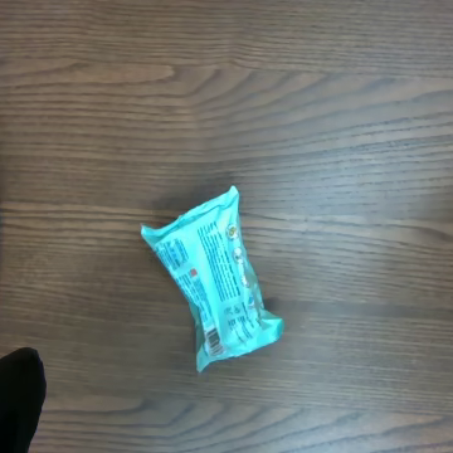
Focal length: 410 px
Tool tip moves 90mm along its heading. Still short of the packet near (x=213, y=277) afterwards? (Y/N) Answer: Y.
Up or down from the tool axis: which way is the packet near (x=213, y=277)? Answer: Down.
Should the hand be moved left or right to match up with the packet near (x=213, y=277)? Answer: Left.
